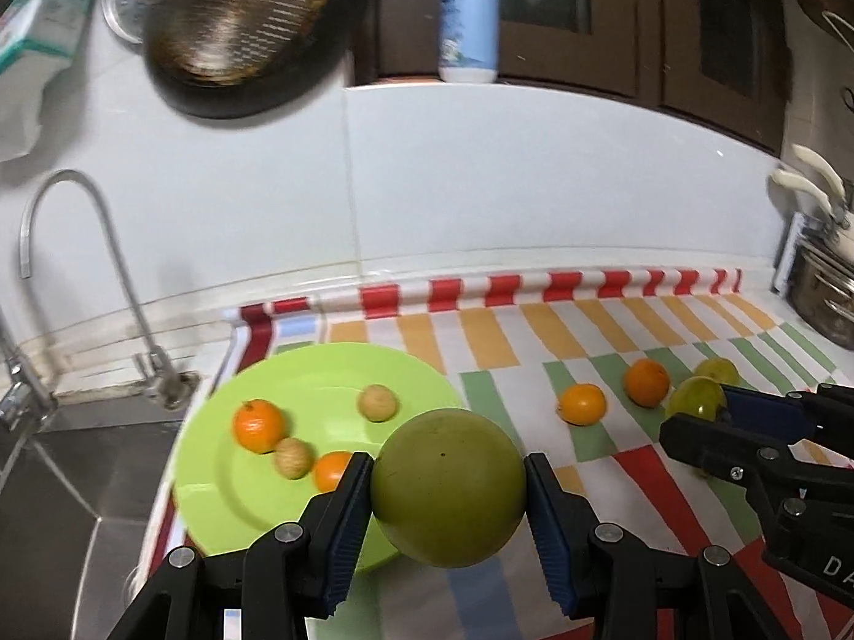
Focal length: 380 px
Would the large green fruit at x=446, y=484 go between two walls 90 millimetres apart?
yep
Camera distance of the orange oval fruit at x=583, y=401 (millimeters)? Leave out the unit.
268
Q: distance between the yellow-green fruit at x=699, y=398 and the orange oval fruit at x=583, y=401 (millimeters)? Leave out the unit.
144
Tell me: the yellow-green fruit at x=699, y=398 or the lime-green plate at x=231, y=495, which is nearer the camera?
yellow-green fruit
